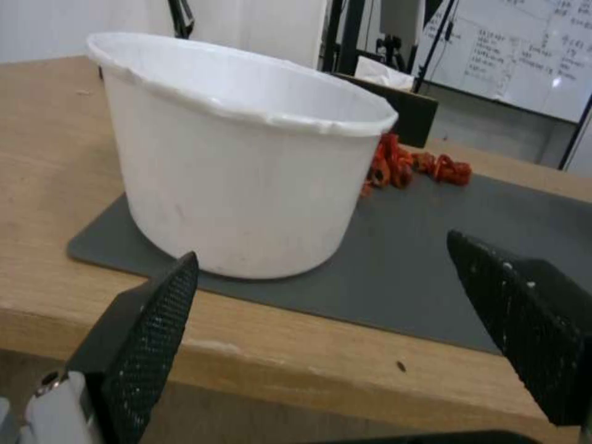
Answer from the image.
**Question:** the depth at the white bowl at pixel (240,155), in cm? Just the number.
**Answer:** 15.8

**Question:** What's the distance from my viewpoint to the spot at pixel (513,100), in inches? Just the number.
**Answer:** 95.8

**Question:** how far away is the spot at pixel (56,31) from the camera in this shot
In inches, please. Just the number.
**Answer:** 26.8

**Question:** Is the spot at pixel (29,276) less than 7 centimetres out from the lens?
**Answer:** No.

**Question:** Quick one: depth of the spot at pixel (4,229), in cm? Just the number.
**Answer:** 19.6

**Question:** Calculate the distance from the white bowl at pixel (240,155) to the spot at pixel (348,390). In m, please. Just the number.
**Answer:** 0.115

